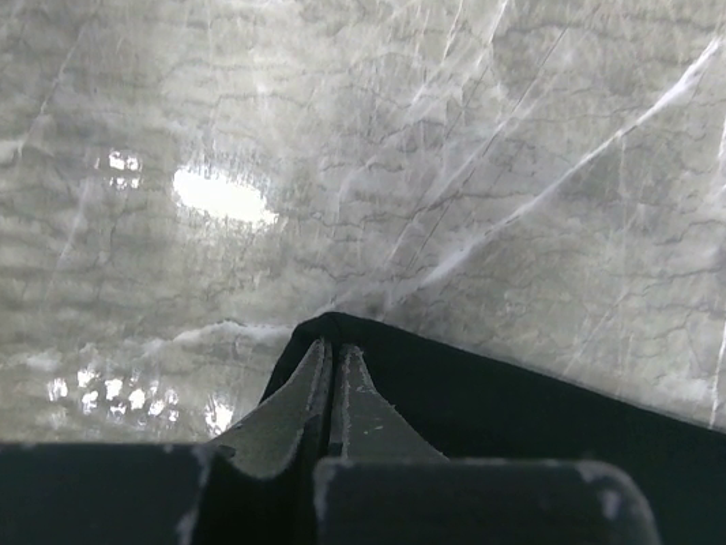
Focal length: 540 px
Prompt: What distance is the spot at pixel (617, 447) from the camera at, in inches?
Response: 7.4 in

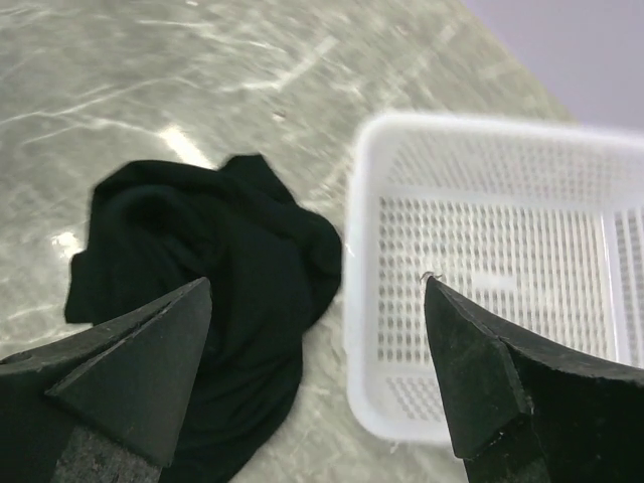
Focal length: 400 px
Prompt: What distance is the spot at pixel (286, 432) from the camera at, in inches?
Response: 14.8 in

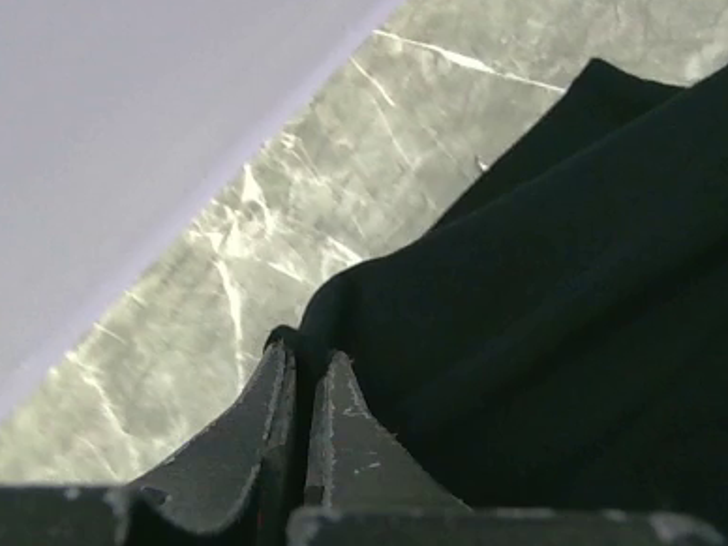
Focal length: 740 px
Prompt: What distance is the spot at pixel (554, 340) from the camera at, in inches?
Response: 9.1 in

